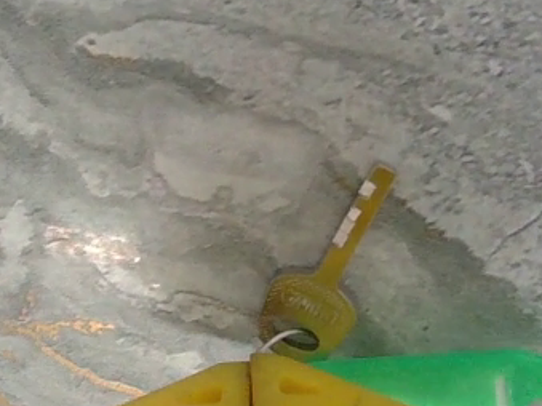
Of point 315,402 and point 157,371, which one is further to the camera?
point 157,371

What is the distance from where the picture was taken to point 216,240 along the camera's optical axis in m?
0.098

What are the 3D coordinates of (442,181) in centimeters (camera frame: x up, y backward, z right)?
(0.3, -9.3, 2.5)

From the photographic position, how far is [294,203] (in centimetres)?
9.5

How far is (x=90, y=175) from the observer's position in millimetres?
94

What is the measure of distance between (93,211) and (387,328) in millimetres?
51

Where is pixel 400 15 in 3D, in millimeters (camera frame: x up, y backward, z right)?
(25, -83, 17)

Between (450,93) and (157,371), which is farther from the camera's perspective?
(157,371)

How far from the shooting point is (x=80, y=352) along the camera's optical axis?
0.109m

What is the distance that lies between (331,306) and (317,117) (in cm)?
3.1

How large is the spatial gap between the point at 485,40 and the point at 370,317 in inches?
1.83

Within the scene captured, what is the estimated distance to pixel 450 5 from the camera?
0.082 m

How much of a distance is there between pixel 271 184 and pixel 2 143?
0.041 meters

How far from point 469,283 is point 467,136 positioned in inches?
0.96

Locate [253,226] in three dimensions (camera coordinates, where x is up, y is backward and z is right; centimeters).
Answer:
(-0.3, -9.7, -0.3)

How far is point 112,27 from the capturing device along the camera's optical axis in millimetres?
85

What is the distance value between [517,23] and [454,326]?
48 millimetres

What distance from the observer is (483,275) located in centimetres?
9.9

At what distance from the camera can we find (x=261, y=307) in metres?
0.103

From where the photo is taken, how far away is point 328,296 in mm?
101
